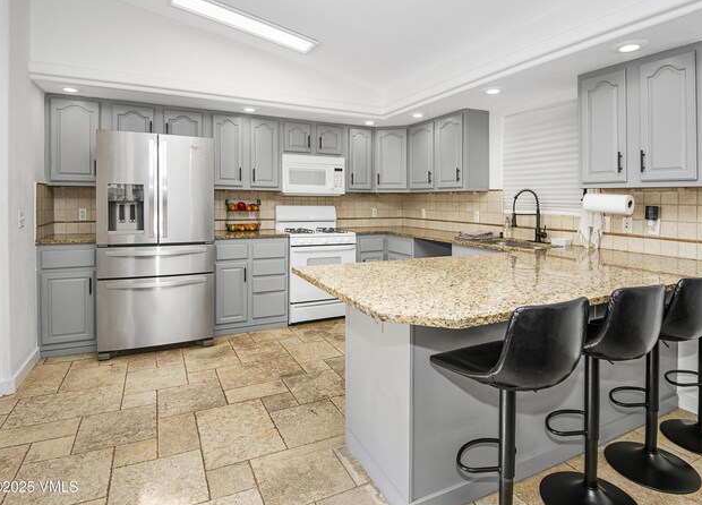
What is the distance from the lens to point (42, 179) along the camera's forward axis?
3.69 meters

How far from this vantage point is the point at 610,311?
64.1 inches

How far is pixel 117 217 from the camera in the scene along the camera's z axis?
3.61 meters

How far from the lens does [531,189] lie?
13.5 feet

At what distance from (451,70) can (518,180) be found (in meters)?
1.28

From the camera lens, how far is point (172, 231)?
374cm

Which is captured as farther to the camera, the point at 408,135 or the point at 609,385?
the point at 408,135

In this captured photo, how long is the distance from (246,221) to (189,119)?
49.2 inches

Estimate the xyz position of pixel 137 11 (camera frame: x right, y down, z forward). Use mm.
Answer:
(-1842, -2077, 3728)

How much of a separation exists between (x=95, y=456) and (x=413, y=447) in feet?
5.43

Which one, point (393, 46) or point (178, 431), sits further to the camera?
point (393, 46)

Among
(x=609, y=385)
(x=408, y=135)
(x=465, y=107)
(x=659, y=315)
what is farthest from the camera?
(x=408, y=135)

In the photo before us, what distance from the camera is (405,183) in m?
5.28

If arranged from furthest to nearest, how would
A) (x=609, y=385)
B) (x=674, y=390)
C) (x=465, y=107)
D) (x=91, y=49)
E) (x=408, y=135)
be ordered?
1. (x=408, y=135)
2. (x=465, y=107)
3. (x=91, y=49)
4. (x=674, y=390)
5. (x=609, y=385)

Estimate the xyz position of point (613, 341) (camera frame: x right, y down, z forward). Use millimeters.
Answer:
(997, 338, 1646)

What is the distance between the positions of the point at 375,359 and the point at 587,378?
2.89 ft

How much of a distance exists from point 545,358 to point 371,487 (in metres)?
1.07

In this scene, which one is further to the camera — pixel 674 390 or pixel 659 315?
pixel 674 390

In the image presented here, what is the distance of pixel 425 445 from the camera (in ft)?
5.72

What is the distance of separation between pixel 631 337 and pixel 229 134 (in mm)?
3933

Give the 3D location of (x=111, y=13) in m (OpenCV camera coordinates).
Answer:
(-2.02, -2.02, 3.64)

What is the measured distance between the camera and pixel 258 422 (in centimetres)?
258

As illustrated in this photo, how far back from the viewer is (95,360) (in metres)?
3.60
